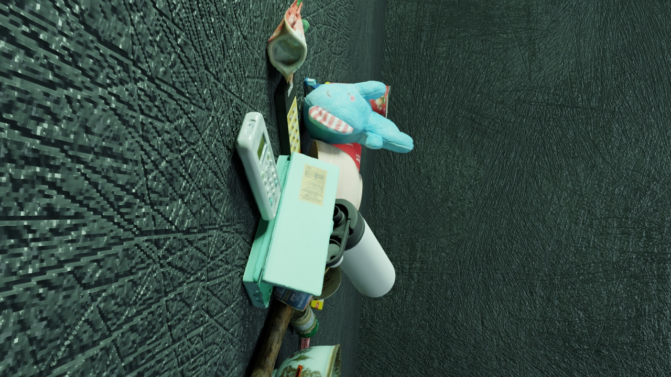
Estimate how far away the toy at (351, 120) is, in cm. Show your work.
Opposite edges: (307, 131), (412, 139)
Actual size ~ 16.0 cm
Size in pixels = sqrt((412 - 307)**2 + (139 - 131)**2) = 105 px
Focal length ~ 480 px
Depth = focal length * actual size / size in pixels = 480 * 16.0 / 105 = 73.1 cm
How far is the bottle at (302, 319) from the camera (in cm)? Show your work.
Opposite edges: (295, 310), (309, 337)
Actual size ~ 4.9 cm
Size in pixels = sqrt((309 - 295)**2 + (337 - 310)**2) = 30 px
Depth = focal length * actual size / size in pixels = 480 * 4.9 / 30 = 78.4 cm
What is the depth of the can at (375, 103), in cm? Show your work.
Opposite edges: (324, 83), (390, 90)
Actual size ~ 12.3 cm
Size in pixels = sqrt((390 - 324)**2 + (90 - 83)**2) = 66 px
Depth = focal length * actual size / size in pixels = 480 * 12.3 / 66 = 89.5 cm
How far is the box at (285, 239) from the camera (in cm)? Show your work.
Opposite edges: (294, 153), (268, 305)
Actual size ~ 18.4 cm
Size in pixels = sqrt((294 - 268)**2 + (305 - 153)**2) = 154 px
Depth = focal length * actual size / size in pixels = 480 * 18.4 / 154 = 57.4 cm
